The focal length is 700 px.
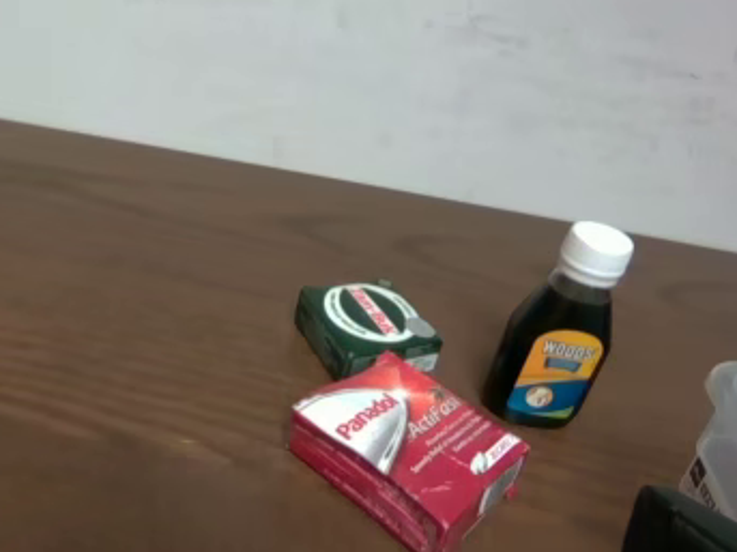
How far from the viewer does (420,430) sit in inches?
12.28

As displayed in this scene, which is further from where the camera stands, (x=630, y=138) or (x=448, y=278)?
(x=630, y=138)

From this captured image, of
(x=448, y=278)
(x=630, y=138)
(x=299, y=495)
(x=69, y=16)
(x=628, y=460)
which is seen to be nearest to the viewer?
(x=299, y=495)

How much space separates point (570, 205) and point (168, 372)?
1.315 ft

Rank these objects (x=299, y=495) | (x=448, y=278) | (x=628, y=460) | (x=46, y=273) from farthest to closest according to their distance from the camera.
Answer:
(x=448, y=278)
(x=46, y=273)
(x=628, y=460)
(x=299, y=495)

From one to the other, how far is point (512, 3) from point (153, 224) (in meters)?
0.314

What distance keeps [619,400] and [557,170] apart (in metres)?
0.245

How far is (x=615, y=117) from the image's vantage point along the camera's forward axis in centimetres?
58.5

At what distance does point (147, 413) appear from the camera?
1.082ft

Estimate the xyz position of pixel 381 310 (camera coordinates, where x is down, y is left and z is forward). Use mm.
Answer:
(20, -6, 405)

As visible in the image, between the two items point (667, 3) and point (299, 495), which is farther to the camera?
point (667, 3)

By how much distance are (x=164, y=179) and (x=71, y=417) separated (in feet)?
0.912

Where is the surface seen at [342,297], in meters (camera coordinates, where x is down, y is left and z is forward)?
(0.013, 0.016, 0.406)

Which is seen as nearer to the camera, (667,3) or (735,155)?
(667,3)

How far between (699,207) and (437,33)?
0.270 m

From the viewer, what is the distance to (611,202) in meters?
0.625

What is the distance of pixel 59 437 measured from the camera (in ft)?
1.001

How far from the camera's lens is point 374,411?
0.318 metres

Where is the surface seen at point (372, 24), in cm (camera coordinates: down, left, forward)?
(-19.5, -0.2, 54.7)

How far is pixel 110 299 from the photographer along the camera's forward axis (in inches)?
15.82

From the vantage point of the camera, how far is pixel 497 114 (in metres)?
0.585

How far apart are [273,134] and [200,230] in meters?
0.140

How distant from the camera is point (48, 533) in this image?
263mm
